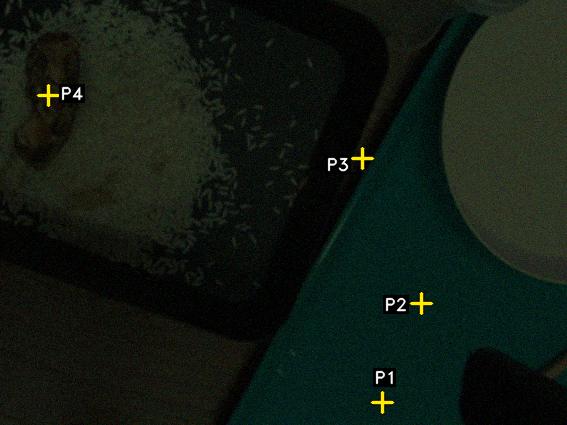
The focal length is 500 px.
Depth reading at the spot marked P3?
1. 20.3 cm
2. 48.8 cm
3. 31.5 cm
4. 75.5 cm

3

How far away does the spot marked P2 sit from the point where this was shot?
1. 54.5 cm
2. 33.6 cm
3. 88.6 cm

2

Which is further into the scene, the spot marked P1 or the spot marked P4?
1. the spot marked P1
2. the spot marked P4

1

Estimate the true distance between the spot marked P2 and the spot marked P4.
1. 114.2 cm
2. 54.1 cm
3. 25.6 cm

3

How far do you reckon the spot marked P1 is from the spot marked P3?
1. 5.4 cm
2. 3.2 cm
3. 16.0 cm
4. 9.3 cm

3

